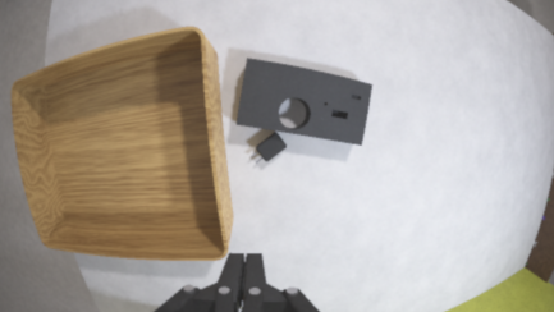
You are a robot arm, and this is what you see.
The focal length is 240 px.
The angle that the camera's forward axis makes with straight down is 12 deg.
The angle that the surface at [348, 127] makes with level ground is 0 deg.
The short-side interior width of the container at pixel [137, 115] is 31.8 centimetres.
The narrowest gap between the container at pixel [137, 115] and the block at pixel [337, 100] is 2.5 centimetres.
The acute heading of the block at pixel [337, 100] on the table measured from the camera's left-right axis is 10 deg.
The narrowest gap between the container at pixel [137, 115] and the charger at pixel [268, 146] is 4.2 centimetres.
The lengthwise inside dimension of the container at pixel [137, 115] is 39.2 centimetres.
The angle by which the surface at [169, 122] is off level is 0 deg.
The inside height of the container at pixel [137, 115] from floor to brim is 10.2 centimetres.
